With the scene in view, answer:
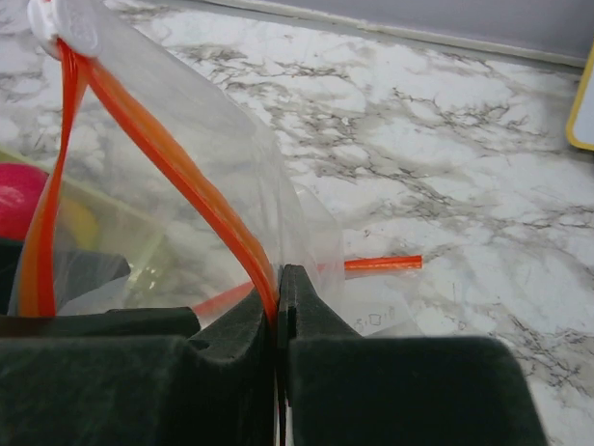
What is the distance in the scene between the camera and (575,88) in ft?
1.59

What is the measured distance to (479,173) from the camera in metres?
0.45

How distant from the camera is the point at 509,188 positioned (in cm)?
43.6

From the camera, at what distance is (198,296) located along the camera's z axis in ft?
1.32

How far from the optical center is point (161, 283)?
410 millimetres

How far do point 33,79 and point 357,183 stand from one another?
1.526ft

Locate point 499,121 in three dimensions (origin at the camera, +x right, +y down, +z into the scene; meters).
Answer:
(0.255, -0.128, 0.471)

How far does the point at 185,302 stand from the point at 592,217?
46.1 cm

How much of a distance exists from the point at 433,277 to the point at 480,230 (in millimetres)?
80

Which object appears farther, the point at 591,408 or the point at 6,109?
the point at 6,109

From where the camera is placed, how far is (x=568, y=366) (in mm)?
364

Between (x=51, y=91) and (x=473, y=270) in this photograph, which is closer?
(x=473, y=270)

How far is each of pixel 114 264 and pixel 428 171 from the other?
36.2 cm

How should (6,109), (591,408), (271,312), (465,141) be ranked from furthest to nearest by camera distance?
(6,109) > (465,141) > (591,408) > (271,312)

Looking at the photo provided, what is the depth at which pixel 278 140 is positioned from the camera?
0.47 m

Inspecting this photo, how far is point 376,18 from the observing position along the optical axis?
21.31 inches

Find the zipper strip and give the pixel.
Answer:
[232,223]

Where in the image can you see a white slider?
[67,21]

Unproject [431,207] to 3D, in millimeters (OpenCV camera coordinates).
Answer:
(154, -18, 431)
